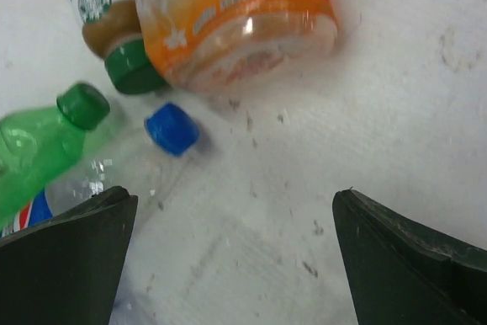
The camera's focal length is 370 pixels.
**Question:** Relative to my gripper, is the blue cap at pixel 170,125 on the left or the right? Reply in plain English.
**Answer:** Left.

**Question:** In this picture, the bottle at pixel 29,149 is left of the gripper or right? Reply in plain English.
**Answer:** Pretty sure it's left.

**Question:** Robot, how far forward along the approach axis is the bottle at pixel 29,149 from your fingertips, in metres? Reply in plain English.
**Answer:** 0.074m from the fingertips.

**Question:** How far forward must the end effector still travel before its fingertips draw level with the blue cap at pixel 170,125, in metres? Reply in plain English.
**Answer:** Around 0.065m forward.

